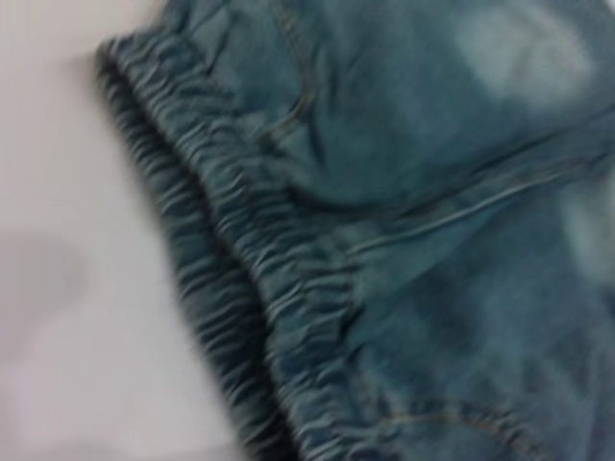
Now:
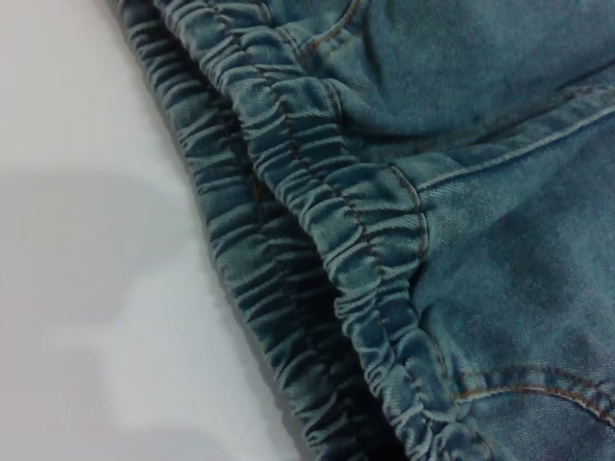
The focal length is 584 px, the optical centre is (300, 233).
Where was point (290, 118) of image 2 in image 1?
[247, 190]
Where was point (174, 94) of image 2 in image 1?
[153, 166]
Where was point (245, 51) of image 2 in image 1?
[212, 136]
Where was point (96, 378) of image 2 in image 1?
[77, 397]
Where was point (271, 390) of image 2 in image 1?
[224, 413]
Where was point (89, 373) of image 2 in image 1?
[72, 392]
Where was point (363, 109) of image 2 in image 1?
[308, 184]
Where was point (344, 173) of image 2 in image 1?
[289, 236]
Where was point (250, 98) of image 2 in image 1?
[214, 173]
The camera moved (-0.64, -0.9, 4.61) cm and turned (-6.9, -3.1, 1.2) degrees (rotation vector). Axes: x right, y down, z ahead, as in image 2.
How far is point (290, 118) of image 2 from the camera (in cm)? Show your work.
Same point in image 1: (247, 190)
Lens distortion: small
Corrected for the turn = (247, 190) rotated by (6.9, 3.1, -1.2) degrees = (277, 119)
Parallax in x = 277 - 290 = -13 px
Pixels from centre = 277 - 300 = -23 px
Depth = (focal length * move right - pixels from centre * move ahead) / parallax = (584 * (-0.64) - (-23) * 4.61) / (-13) = (-373.76 - (-106.03)) / (-13) = -267.73 / (-13) = 20.6 cm
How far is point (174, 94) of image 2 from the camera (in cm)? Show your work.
Same point in image 1: (153, 166)
Lens distortion: small
Corrected for the turn = (153, 166) rotated by (6.9, 3.1, -1.2) degrees = (181, 97)
Parallax in x = 181 - 174 = 7 px, too small to triangulate
Depth by eye: about 20.5 cm
